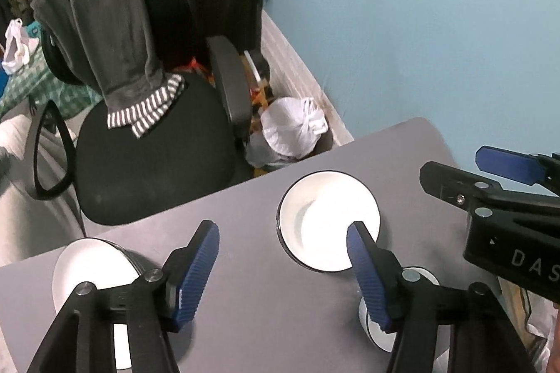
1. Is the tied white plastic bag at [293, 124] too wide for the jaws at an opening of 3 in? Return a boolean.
true
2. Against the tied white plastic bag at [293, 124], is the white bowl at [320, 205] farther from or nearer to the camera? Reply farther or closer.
closer
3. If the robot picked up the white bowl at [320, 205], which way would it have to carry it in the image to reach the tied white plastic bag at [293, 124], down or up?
up
